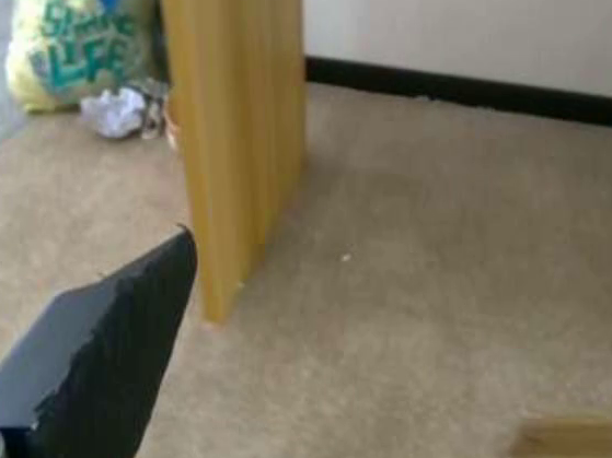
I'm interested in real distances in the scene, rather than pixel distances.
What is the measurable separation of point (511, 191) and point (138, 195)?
65.2cm

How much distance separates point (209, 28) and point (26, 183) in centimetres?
54.6

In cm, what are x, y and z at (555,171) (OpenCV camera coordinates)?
(47.2, -8.3, 96.2)

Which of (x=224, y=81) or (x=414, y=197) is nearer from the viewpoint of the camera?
(x=224, y=81)

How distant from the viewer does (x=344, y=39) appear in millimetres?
1184

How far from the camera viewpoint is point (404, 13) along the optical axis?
112.3cm

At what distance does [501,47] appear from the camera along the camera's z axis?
108.0 centimetres

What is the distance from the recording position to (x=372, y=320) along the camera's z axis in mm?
719

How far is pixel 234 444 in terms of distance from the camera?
0.60 m

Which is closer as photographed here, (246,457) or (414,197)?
(246,457)

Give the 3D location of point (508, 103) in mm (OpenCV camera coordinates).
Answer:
(436, -203, 1109)

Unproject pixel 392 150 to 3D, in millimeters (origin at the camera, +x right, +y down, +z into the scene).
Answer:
(171, -115, 1036)

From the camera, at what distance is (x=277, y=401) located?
25.01 inches

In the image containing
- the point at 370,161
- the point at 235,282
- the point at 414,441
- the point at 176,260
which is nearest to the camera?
the point at 176,260

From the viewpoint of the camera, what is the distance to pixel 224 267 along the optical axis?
0.72 meters

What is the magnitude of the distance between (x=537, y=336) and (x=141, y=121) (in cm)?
80.1

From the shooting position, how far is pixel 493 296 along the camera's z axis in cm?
73.7

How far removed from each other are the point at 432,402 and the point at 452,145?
527mm

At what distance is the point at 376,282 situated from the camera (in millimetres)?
772

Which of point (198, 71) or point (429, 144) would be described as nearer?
point (198, 71)

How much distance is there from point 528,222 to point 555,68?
0.35 meters

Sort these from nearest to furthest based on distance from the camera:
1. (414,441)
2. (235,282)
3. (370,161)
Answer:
1. (414,441)
2. (235,282)
3. (370,161)

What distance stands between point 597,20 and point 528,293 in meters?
0.53
